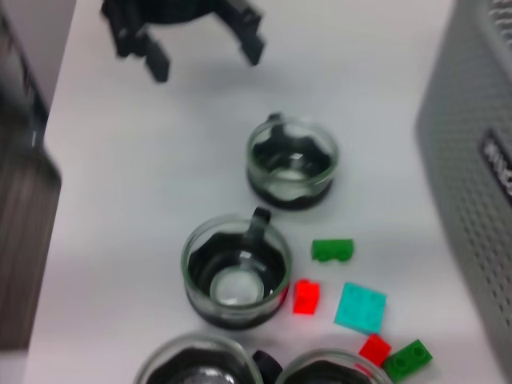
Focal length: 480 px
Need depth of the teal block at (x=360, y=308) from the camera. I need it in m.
0.348
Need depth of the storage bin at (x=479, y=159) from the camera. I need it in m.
0.339
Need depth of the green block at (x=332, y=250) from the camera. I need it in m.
0.370
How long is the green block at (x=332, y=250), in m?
0.033
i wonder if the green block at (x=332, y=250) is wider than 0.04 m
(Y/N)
N
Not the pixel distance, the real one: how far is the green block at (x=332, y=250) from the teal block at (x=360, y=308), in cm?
4.7
